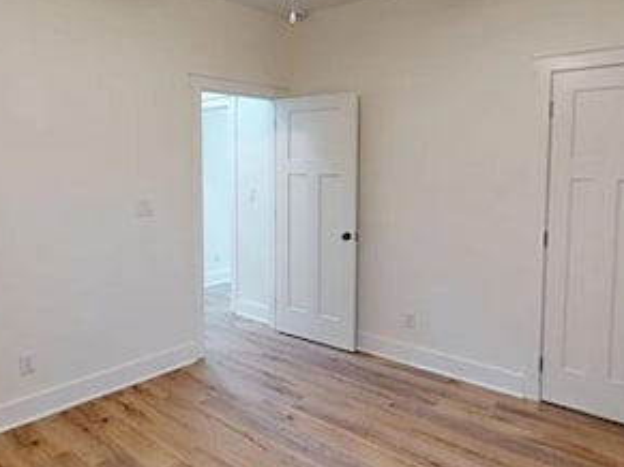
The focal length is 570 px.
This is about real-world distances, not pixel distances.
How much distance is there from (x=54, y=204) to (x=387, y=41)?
2504mm

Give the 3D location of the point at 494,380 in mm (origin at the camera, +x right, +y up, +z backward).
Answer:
(1193, -952, -3802)

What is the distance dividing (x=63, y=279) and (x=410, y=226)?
7.65ft

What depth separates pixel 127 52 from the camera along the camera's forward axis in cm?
363

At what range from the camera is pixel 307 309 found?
4.77 metres

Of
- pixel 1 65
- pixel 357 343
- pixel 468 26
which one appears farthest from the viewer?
pixel 357 343

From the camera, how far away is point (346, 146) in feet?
14.2

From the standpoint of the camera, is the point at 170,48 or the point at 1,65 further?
the point at 170,48

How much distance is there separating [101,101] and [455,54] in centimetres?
231

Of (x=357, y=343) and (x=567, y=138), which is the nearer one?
(x=567, y=138)

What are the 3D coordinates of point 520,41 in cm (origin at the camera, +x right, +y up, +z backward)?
(128, 119, -345)

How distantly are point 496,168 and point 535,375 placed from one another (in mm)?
1320

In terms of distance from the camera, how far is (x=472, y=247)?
381cm

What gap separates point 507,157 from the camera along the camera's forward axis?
3.58m

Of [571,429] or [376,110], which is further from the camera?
[376,110]

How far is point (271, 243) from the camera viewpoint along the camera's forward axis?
5137 millimetres

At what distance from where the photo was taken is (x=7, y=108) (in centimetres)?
311

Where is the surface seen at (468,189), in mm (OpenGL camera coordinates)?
(1037, 298, -3772)

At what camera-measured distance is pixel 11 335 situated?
327cm

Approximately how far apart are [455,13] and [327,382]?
103 inches

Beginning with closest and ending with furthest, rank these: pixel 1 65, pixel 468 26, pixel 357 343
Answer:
pixel 1 65 → pixel 468 26 → pixel 357 343

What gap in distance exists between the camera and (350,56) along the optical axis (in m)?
4.30

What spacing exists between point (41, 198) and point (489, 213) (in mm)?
2751
